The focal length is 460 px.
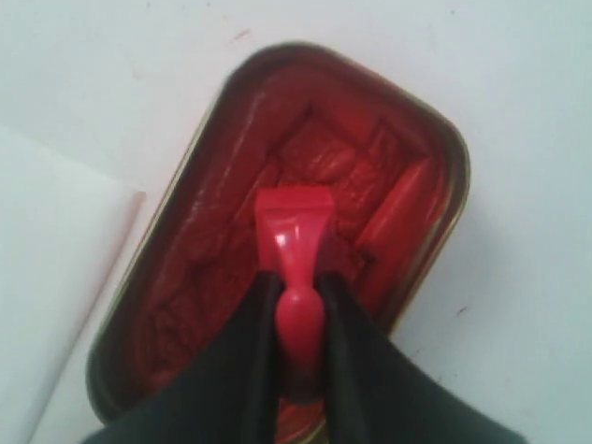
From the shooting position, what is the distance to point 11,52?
0.132 m

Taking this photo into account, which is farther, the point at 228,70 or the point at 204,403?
the point at 228,70

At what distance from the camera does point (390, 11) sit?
146 millimetres

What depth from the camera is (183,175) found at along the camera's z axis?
0.132 meters

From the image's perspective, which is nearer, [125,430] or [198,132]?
[125,430]

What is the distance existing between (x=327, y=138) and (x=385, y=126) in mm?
17

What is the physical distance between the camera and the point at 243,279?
0.145 meters

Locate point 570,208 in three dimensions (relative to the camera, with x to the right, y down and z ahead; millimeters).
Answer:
(99, -5, 168)

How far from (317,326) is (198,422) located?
3.7 centimetres

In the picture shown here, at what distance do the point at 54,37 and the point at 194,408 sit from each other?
11.8 centimetres

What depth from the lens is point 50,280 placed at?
0.479 ft

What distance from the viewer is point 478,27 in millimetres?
151

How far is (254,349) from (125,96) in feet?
0.304

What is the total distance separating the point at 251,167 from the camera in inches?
5.30

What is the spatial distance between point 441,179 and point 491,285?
54 mm

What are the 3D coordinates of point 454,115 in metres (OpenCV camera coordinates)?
(0.053, -0.036, 0.154)

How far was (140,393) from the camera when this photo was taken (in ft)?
0.488

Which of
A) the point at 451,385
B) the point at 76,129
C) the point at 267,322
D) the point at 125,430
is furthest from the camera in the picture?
the point at 451,385

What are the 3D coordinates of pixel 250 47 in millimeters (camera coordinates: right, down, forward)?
(-14, -55, 142)

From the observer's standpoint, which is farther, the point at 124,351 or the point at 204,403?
the point at 124,351

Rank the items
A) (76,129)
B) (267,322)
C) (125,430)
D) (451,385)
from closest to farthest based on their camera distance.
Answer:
(125,430) → (267,322) → (76,129) → (451,385)

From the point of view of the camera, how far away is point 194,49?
5.49 inches

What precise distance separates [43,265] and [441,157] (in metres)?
0.126
